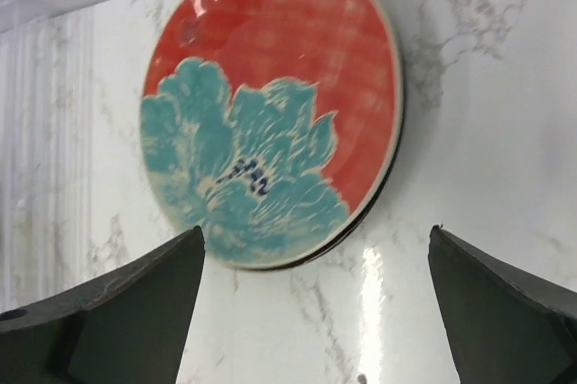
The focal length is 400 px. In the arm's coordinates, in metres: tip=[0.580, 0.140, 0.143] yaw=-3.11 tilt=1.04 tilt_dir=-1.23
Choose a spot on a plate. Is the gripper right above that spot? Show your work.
Plate: at (271, 113)
Where the gripper would land: (402, 232)
Offset right in the image ≈ -0.084 m
Offset up in the image ≈ 0.084 m
Image right, in the arm's axes = (cos(yaw), sin(yaw)) = (cos(-3.11), sin(-3.11)) = (-1.000, -0.032)
Image up, in the arm's axes = (-sin(yaw), cos(yaw)) = (0.032, -1.000)
Move = offset right · image right + offset up · image up = -0.084 · (-1.000, -0.032) + 0.084 · (0.032, -1.000) = (0.087, -0.081) m
Goal = tip + move = (0.580, 0.140) + (0.087, -0.081) = (0.667, 0.059) m
Distance to move = √(0.087² + (-0.081)²) = 0.119 m
Lined up (within 0.02 m)? 0.119 ≥ 0.02, so no
